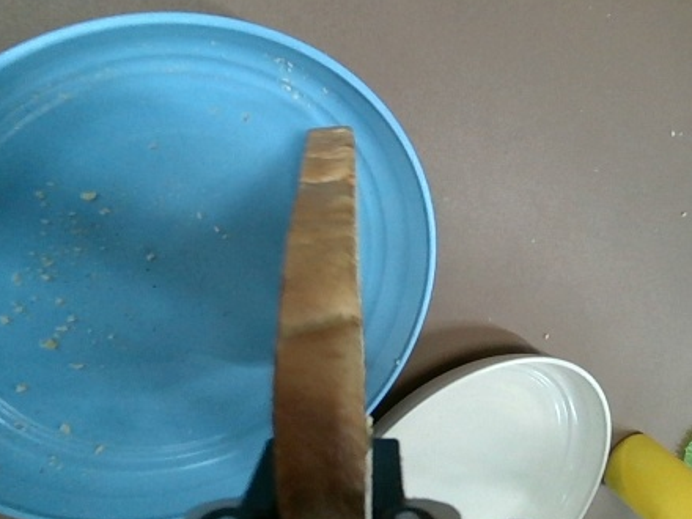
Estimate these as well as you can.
From where this photo was taken, how far away is the spot at pixel (209, 84)?

The camera sees the spot at pixel (209, 84) at a depth of 20.7 centimeters.

Distance from camera to the crumbed plate at (52, 285): does it exceed 10 centimeters?

Yes

How much farther from the viewer is the spot at pixel (614, 379) than the spot at pixel (170, 170)?

The extra depth of the spot at pixel (614, 379) over the spot at pixel (170, 170) is 18.4 centimeters.

Between the spot at pixel (191, 261) and the spot at pixel (686, 158), which is further from where the shot was taken?

Between the spot at pixel (191, 261) and the spot at pixel (686, 158), the one that lies farther from the camera is the spot at pixel (686, 158).

Which of these two is further from the camera: the spot at pixel (540, 5), the spot at pixel (323, 181)?

Of the two, the spot at pixel (540, 5) and the spot at pixel (323, 181), the farther is the spot at pixel (540, 5).

What's the spatial distance between the spot at pixel (686, 158) and the crumbed plate at (52, 285)?

Taking depth into account, the spot at pixel (686, 158) and the crumbed plate at (52, 285) are 33.3 centimeters apart.

